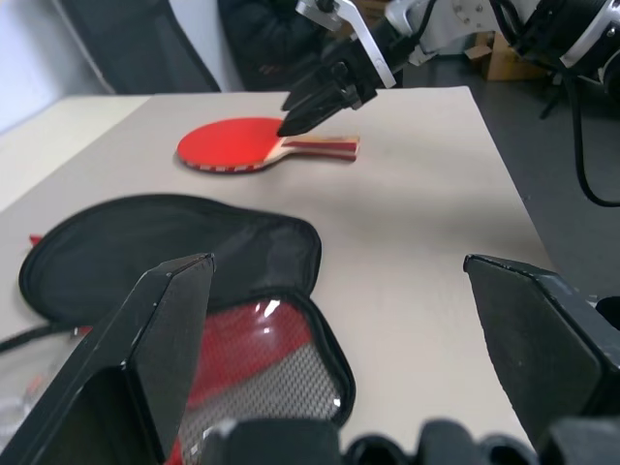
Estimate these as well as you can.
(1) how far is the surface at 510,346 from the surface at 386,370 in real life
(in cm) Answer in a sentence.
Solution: The actual distance between the surface at 386,370 and the surface at 510,346 is close to 18 cm.
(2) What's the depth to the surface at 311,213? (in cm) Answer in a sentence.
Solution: Looking through the camera, the surface at 311,213 is about 39 cm away.
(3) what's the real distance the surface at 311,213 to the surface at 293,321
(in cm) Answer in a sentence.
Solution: The 3D distance between the surface at 311,213 and the surface at 293,321 comes to 14 cm.
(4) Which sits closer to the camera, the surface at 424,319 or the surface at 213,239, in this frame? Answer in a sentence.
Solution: Looking at the surface at 424,319 and the surface at 213,239, the camera sits closer to the surface at 424,319.
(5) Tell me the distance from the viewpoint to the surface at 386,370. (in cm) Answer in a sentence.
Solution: The surface at 386,370 has a depth from the camera of 25 cm.
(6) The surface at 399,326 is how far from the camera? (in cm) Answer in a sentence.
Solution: The z-distance from the camera to the surface at 399,326 is 28 cm.
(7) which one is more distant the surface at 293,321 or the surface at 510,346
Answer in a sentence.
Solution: Between the surface at 293,321 and the surface at 510,346, the greater distance from the camera belongs to the surface at 293,321.
